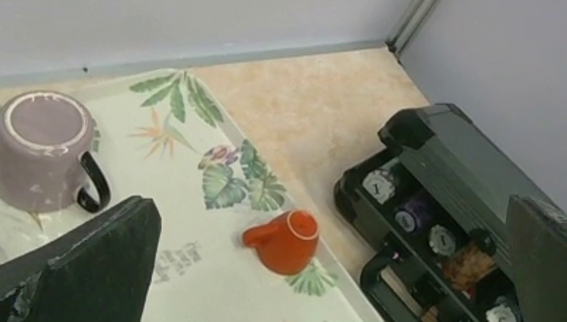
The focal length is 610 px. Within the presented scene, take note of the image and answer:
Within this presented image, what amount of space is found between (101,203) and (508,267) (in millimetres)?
418

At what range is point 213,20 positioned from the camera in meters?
0.818

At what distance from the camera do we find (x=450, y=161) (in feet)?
2.132

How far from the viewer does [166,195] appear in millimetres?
682

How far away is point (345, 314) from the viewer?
2.214ft

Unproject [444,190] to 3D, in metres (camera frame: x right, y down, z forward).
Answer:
(0.175, 0.032, 0.653)

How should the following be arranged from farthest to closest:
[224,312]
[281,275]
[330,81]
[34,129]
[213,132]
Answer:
[330,81]
[213,132]
[281,275]
[224,312]
[34,129]

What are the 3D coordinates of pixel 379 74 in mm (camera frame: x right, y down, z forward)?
(157, -141, 983)

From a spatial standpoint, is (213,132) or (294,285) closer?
(294,285)

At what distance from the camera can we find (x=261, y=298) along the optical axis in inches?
25.46

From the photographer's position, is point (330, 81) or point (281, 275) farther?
point (330, 81)

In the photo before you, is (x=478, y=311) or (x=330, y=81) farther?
(x=330, y=81)

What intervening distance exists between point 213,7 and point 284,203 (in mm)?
273

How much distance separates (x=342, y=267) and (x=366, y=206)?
0.252ft

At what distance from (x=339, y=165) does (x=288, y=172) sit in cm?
8.0

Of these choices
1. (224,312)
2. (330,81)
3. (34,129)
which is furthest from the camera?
(330,81)

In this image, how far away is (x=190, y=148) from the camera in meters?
0.734

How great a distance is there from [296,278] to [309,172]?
16.1 cm

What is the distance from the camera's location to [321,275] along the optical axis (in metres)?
0.692

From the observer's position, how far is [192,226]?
0.668 meters

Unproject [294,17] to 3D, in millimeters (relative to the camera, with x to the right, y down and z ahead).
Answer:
(17, -212, 900)

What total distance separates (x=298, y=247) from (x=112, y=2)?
350 mm

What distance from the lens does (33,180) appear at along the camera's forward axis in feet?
1.907
